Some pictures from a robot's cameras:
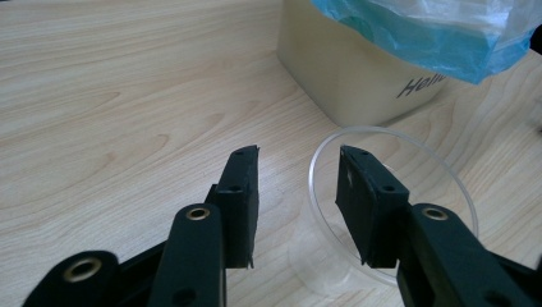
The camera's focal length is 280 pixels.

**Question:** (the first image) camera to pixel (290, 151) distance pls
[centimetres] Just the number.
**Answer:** 23.3

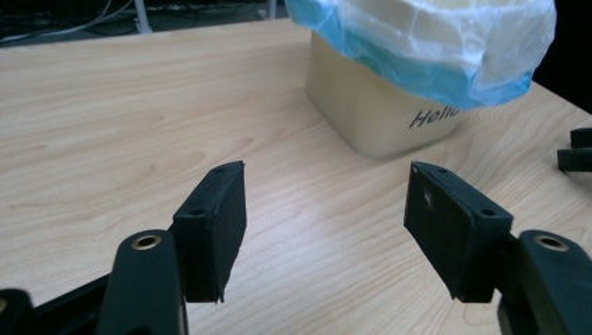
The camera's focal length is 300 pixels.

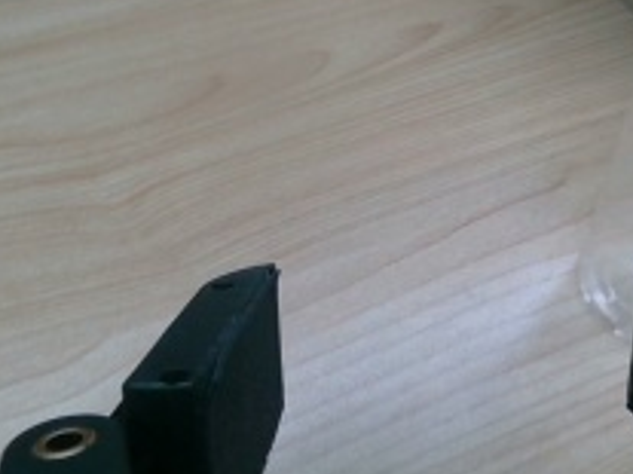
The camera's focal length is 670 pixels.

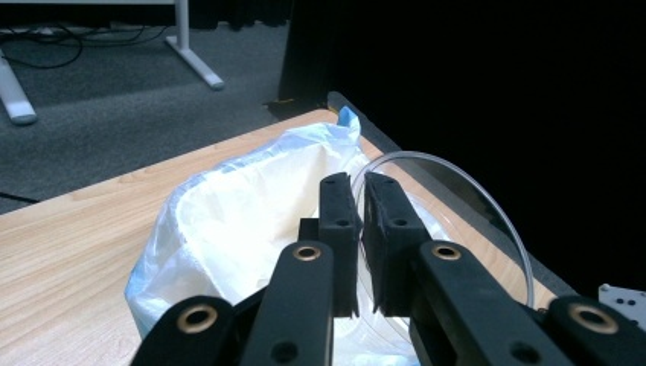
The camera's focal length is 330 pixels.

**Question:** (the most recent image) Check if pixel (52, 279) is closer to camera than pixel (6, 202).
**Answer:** Yes.

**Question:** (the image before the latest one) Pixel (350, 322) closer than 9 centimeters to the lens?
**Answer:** No.

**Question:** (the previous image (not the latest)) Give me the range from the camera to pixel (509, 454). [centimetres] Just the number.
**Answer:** 16.6

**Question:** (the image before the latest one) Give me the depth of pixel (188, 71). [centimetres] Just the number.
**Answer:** 26.0

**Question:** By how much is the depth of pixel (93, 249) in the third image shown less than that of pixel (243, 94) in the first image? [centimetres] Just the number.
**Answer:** 5.3

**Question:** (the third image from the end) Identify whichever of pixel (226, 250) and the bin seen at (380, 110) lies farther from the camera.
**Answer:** bin seen at (380, 110)

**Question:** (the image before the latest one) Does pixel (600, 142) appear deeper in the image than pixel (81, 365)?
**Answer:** Yes.

